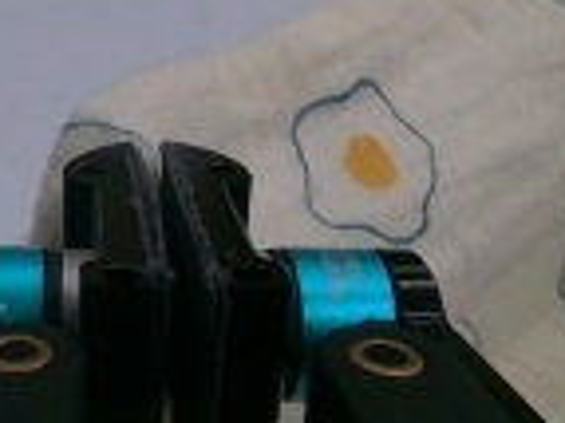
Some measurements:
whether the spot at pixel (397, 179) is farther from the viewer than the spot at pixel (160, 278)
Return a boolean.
True
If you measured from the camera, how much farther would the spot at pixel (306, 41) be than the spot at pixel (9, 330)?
104 millimetres.
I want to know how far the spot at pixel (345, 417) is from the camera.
70 millimetres.
